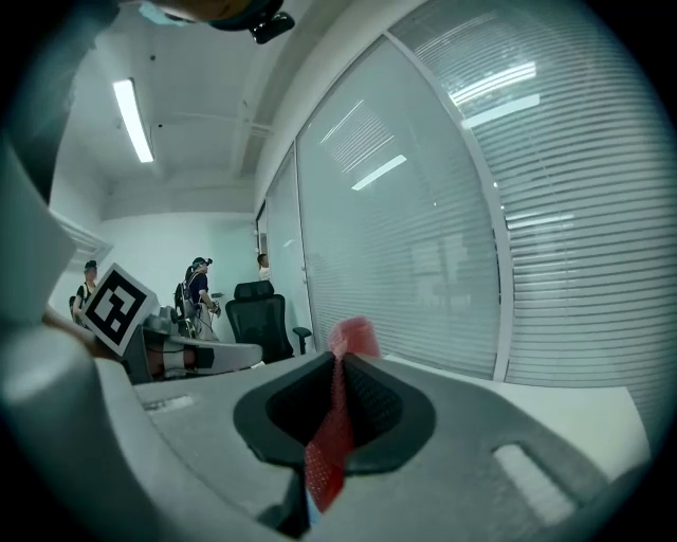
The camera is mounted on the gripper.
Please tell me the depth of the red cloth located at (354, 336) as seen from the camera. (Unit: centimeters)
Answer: 11.3 centimeters
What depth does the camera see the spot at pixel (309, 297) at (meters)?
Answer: 1.190 meters
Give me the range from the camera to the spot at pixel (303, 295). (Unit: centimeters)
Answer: 128.2 centimeters
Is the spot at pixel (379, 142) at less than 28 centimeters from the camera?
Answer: no
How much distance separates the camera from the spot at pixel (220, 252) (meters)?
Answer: 2.544 meters
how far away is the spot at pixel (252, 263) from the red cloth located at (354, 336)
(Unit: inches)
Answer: 128.0 inches
